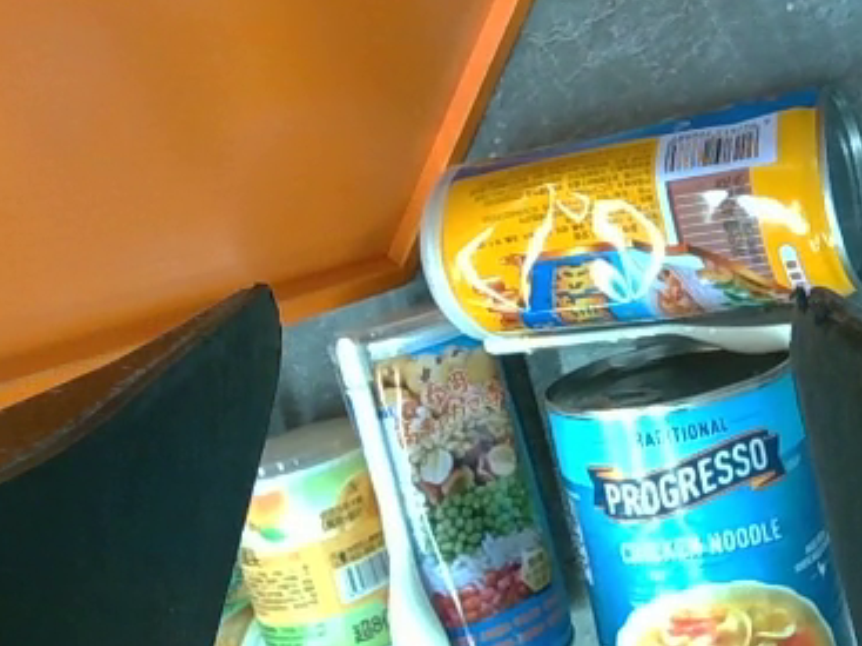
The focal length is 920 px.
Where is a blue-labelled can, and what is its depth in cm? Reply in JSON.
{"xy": [456, 442], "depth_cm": 34.3}
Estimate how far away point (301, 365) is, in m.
0.443
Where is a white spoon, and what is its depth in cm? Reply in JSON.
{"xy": [419, 642], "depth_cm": 32.5}
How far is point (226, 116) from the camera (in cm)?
26.2
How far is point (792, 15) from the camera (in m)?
0.314
